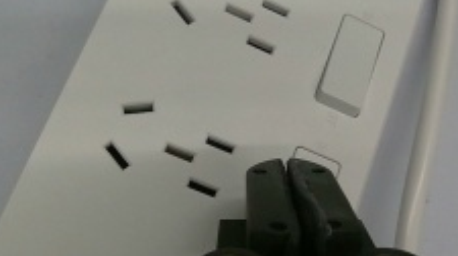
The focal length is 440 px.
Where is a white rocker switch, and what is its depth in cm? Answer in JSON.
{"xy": [353, 64], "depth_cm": 12.8}
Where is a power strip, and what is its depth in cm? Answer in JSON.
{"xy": [129, 183], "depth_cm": 11.2}
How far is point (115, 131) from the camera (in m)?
0.114
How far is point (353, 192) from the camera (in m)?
0.124
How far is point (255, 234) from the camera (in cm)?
7.7
